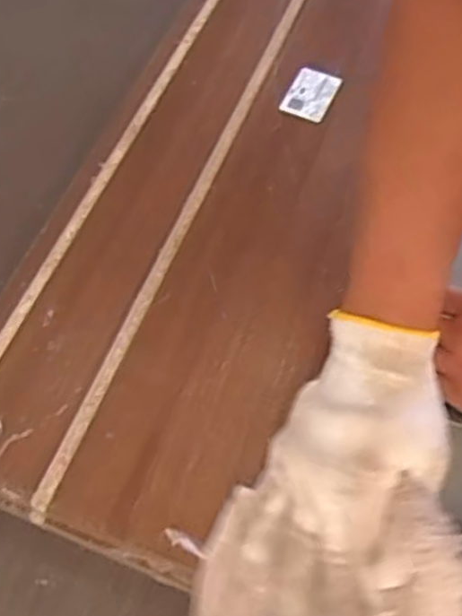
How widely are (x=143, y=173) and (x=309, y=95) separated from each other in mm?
173

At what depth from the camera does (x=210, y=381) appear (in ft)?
1.689

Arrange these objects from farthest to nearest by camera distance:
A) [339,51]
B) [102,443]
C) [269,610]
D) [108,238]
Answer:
[339,51]
[108,238]
[102,443]
[269,610]

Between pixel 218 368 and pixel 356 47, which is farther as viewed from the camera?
pixel 356 47

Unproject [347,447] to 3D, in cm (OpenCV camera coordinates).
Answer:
(6.8, 7.9, 42.0)

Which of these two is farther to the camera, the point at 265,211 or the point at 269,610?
the point at 265,211

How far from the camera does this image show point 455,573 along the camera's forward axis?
0.395m

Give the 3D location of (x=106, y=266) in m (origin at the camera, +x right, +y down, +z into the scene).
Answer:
(-0.097, -0.033, 0.558)

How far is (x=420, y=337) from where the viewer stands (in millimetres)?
433

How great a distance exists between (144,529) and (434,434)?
193mm

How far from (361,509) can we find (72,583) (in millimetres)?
246

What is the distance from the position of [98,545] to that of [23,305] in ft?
0.605

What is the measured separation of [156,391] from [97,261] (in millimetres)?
119

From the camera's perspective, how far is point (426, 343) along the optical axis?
17.17 inches

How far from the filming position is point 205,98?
0.647 metres

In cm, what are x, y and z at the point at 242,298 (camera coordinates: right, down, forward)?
(0.9, -0.9, 55.0)

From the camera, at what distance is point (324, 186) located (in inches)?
23.66

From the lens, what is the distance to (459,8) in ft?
1.157

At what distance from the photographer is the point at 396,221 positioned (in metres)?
0.408

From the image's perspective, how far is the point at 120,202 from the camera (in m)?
0.587

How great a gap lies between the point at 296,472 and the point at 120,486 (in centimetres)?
12.0

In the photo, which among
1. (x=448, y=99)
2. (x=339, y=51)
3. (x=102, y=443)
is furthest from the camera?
(x=339, y=51)

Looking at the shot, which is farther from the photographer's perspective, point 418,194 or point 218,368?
point 218,368
